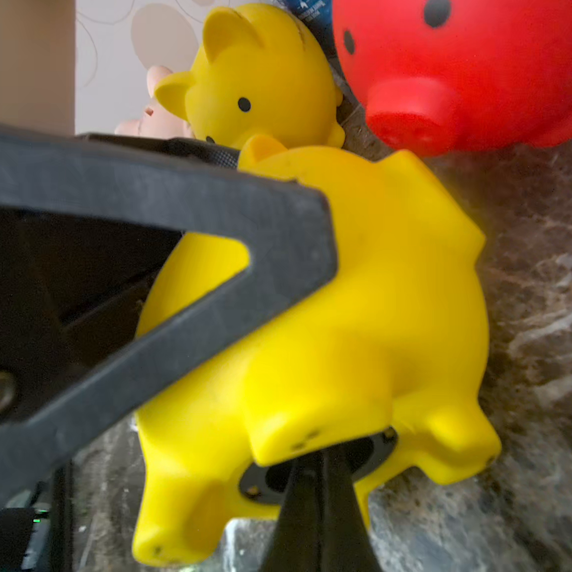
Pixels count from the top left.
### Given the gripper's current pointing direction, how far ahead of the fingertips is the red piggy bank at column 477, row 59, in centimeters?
4.9 cm ahead.

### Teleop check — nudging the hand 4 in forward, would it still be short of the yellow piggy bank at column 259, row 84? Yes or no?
Yes.

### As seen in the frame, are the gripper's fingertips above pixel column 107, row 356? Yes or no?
No.

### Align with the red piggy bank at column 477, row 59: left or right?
Right!

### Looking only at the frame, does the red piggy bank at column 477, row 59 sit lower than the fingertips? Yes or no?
No.

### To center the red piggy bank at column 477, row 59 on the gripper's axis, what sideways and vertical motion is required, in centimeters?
The alignment correction needed for the red piggy bank at column 477, row 59 in the gripper frame is 4.5 cm to the right and 9.6 cm up.

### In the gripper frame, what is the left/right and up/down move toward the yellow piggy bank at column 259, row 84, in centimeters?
To line the gripper up with the yellow piggy bank at column 259, row 84 in its own frame, it should move 3.6 cm to the left and 9.2 cm up.

